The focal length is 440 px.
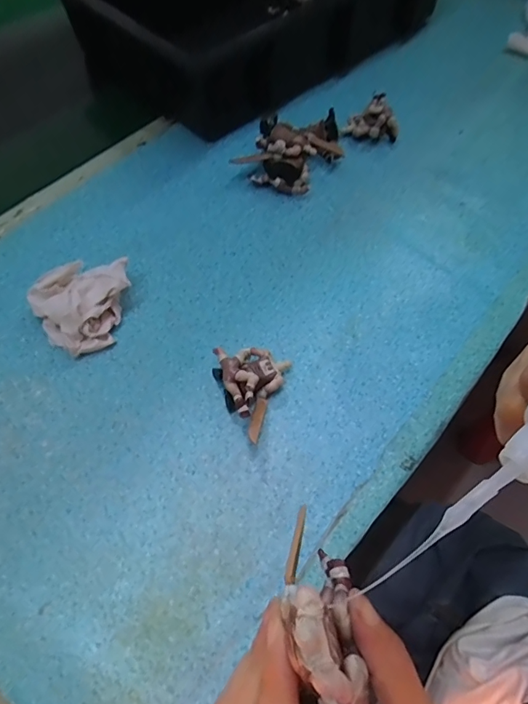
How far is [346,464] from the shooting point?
1.090 feet

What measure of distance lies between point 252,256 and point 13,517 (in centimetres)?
28.6

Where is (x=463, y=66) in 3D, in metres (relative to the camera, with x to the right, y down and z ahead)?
(0.290, -0.414, 0.645)

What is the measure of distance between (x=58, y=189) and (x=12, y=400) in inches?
9.19

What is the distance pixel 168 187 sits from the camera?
462 mm

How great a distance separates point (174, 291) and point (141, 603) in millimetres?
246

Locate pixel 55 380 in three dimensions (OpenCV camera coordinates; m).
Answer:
(-0.167, 0.023, 0.356)

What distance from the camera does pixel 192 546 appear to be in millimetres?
303

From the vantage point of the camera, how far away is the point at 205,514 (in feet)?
1.03

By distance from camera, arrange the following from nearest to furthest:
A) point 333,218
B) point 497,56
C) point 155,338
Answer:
point 155,338, point 333,218, point 497,56

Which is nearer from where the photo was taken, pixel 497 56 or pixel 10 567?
pixel 10 567

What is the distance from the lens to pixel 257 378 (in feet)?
1.09

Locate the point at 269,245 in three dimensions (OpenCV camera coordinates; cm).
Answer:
(0.6, -10.3, 43.0)

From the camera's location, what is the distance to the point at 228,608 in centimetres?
28.6

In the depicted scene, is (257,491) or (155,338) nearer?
(257,491)

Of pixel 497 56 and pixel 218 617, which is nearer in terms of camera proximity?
pixel 218 617

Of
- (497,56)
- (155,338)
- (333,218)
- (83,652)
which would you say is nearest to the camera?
(83,652)

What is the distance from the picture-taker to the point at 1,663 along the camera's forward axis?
270mm

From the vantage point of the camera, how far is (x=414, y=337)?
379 mm

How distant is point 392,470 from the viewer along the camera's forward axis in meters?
0.33

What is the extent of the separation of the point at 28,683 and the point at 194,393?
0.21 meters

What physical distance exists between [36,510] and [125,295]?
18.6 cm

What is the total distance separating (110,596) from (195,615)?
2.22 inches
